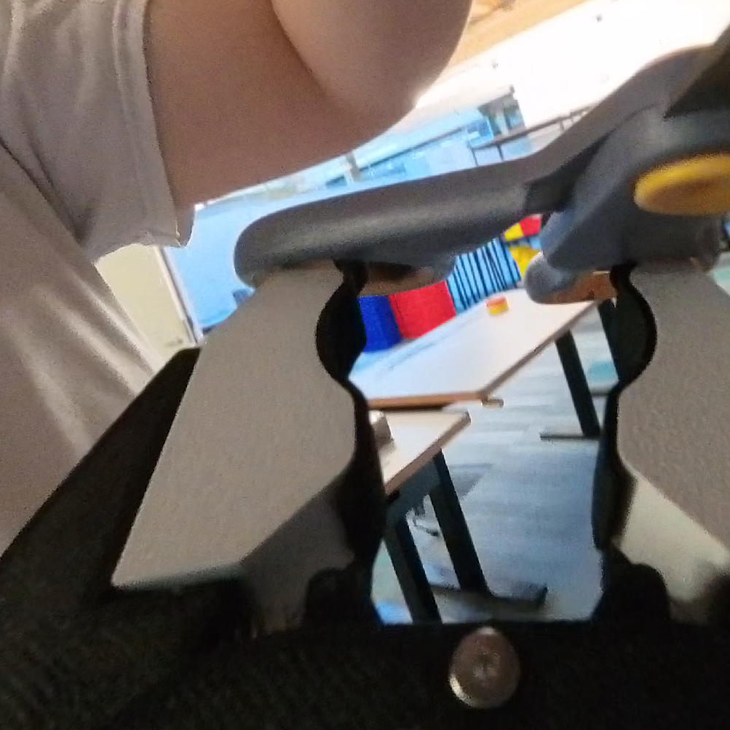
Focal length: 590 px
Tell me the distance from the viewpoint to the surface at (263, 292). Answer in centimetres. Roughly is fine. 11 cm
So is the surface at (716, 63) further from the camera than 11 cm, would you say? Yes or no? no
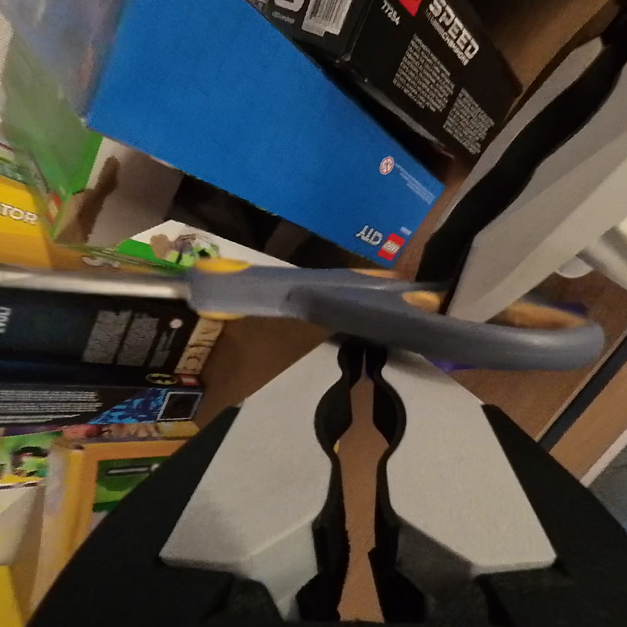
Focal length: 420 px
Tell me the distance from the viewpoint to the surface at (525, 494). Answer in centimetres. Roughly is fine. 7 cm
So is the surface at (504, 549) further from the camera than 8.2 cm, would you say? Yes or no? no
